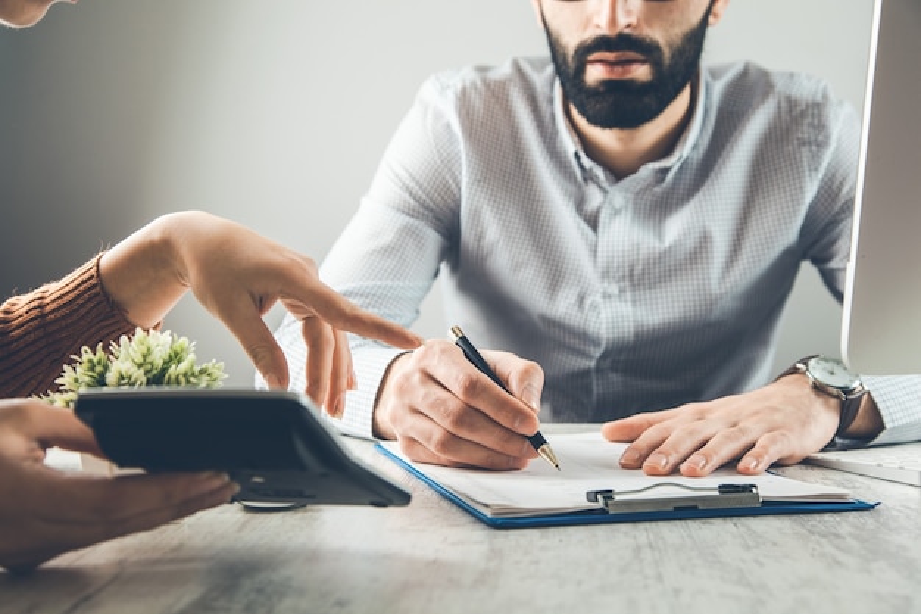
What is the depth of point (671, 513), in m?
0.72
